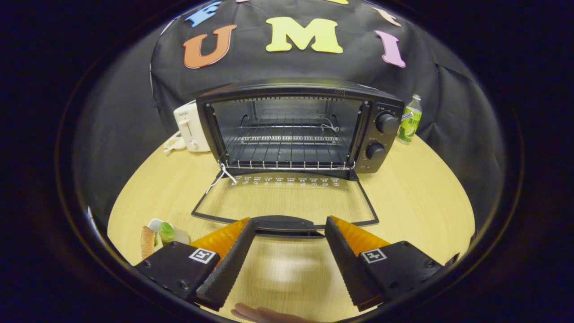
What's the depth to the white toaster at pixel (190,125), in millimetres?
284 mm
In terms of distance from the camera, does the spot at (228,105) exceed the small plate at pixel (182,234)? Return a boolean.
true
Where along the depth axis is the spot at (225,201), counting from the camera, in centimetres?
23.6 cm
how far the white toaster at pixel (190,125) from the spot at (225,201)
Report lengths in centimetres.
23.7 cm
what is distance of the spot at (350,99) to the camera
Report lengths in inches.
6.4 in
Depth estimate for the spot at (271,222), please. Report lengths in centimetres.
14.9 cm
